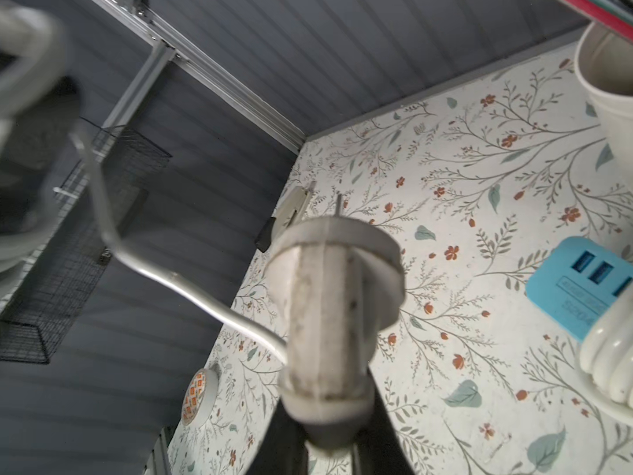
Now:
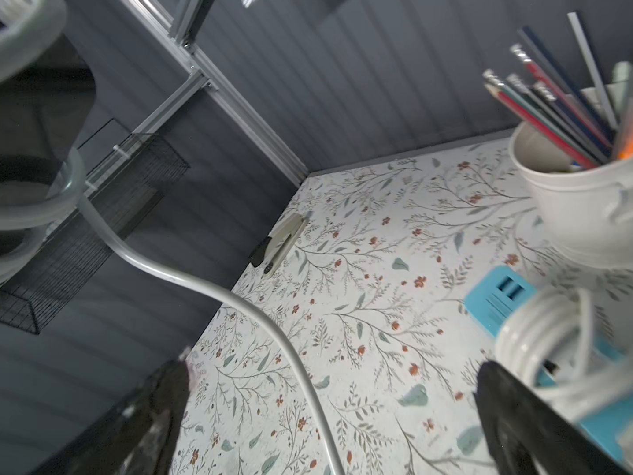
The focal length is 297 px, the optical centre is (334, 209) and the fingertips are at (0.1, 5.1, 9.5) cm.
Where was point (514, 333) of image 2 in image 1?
[614, 338]
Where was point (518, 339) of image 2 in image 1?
[622, 346]
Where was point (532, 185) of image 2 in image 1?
[612, 116]
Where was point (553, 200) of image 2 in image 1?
out of view
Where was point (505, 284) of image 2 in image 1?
[581, 261]
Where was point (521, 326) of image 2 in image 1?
[625, 328]
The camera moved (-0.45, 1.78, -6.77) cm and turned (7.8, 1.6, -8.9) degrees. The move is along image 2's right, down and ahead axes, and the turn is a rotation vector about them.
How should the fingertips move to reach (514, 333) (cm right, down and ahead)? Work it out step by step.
Same point in image 1: (614, 338)
Lens distortion: small
Corrected for the turn = (614, 338) rotated by (-7.8, -1.6, 8.9) degrees = (593, 430)
Parallax in y = 430 - 333 = 97 px
Pixels from centre = 430 - 209 = 221 px
Depth = (focal length * move down - pixels from centre * move ahead) / parallax = (297 * 1.78 - 221 * (-6.77)) / 97 = (528.66 - (-1496.17)) / 97 = 2024.83 / 97 = 20.9 cm
Right of the camera: about 12.7 cm
Down from the camera: about 8.2 cm
From the fingertips = (right, down, depth) - fingertips = (12.7, 8.2, 20.9) - (0.1, 5.1, 9.5) = (12.6, 3.1, 11.4) cm
Would closing now pinch that exact spot? no
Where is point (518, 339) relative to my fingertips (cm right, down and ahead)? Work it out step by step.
Same point in image 1: (622, 346)
Lens distortion: small
Corrected for the turn = (622, 346) rotated by (-7.8, -1.6, 8.9) degrees = (601, 441)
Parallax in y = 441 - 339 = 102 px
Pixels from centre = 441 - 209 = 232 px
Depth = (focal length * move down - pixels from centre * move ahead) / parallax = (297 * 1.78 - 232 * (-6.77)) / 102 = (528.66 - (-1570.64)) / 102 = 2099.3 / 102 = 20.6 cm
Right of the camera: about 12.8 cm
Down from the camera: about 8.5 cm
From the fingertips = (right, down, depth) - fingertips = (12.8, 8.5, 20.6) - (0.1, 5.1, 9.5) = (12.7, 3.4, 11.1) cm
Would closing now pinch that exact spot? no
